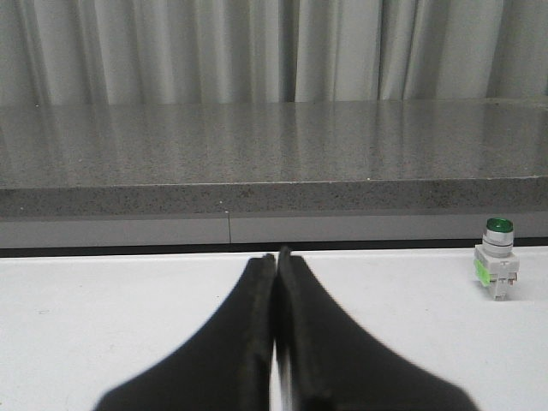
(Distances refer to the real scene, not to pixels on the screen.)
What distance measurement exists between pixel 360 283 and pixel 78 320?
11.62 inches

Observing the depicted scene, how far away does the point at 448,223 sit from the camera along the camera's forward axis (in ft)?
1.763

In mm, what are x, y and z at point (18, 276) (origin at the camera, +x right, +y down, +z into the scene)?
(-304, 106, 502)

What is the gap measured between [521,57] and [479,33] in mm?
155

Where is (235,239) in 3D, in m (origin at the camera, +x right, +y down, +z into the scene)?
(-0.051, 0.069, 0.548)

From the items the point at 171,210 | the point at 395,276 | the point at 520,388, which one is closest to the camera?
the point at 520,388

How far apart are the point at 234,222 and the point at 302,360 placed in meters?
0.470

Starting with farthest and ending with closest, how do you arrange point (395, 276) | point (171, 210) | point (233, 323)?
1. point (171, 210)
2. point (395, 276)
3. point (233, 323)

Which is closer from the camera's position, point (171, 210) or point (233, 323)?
point (233, 323)

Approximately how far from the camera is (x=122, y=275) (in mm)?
500

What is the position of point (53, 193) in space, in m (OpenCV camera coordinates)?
(-0.267, 0.008, 0.511)

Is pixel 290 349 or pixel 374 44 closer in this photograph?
pixel 290 349

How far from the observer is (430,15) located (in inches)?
41.73

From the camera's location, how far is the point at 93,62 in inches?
43.40

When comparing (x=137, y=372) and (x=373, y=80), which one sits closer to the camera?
(x=137, y=372)

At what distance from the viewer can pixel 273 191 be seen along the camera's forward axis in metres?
0.511

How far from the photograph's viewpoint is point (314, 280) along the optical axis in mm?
103

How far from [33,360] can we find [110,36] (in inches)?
35.07

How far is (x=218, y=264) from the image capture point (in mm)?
519

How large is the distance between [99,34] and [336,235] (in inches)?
33.11

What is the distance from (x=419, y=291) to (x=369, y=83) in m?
0.750

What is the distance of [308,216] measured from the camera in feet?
1.746

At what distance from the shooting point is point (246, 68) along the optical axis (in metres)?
1.131
